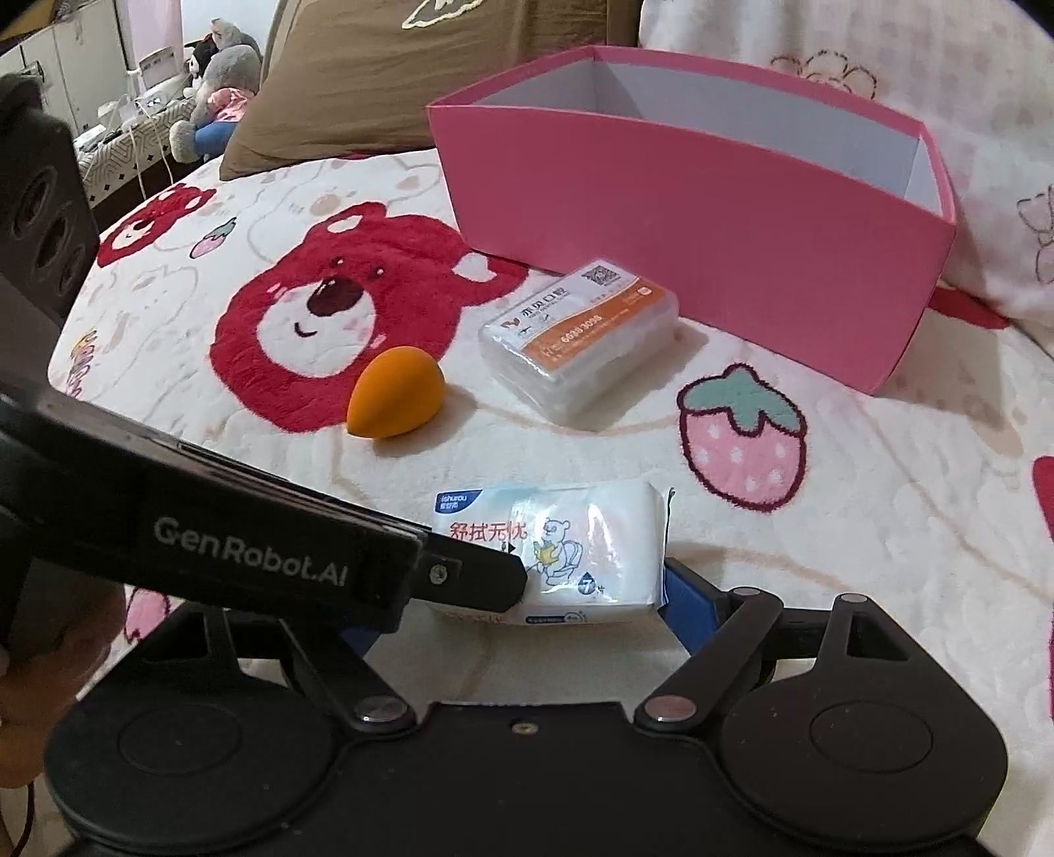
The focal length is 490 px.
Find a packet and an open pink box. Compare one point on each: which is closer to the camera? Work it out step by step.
Packet: pixel (560, 548), depth ≈ 13.5 cm
Open pink box: pixel (699, 198), depth ≈ 19.0 cm
Compare the depths: 13.5 < 19.0
Closer to the camera: packet
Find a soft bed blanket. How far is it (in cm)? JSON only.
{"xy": [857, 528], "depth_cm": 16.6}
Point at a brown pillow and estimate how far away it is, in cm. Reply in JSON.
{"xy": [409, 73], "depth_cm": 41.0}
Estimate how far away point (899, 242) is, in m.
0.140
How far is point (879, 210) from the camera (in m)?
0.137
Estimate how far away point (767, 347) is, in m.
0.232
